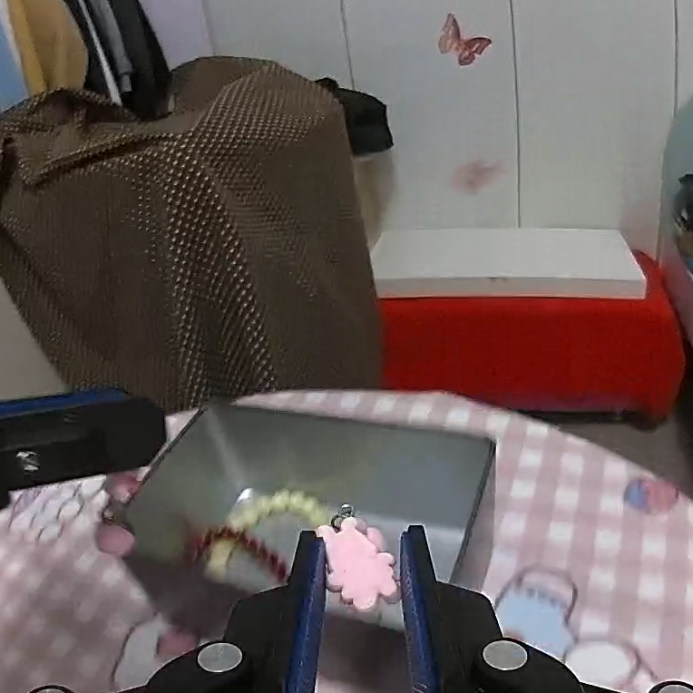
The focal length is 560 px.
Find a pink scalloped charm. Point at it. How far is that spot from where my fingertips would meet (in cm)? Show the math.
Where the fingertips would meet: at (361, 573), depth ≈ 12.9 cm
Pink scalloped charm: at (359, 569), depth ≈ 13.2 cm
Forward = object depth - fingertip depth = 13.2 - 12.9 = 0.3 cm
Right of the fingertips ≈ 0.0 cm
Down from the fingertips ≈ 0.0 cm
Straight-line distance = sqrt(forward^2 + right^2 + down^2) = sqrt(0.3^2 + 0.0^2 + 0.0^2) = 0.3 cm
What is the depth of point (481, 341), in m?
1.214
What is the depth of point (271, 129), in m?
0.795
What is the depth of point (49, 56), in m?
0.835
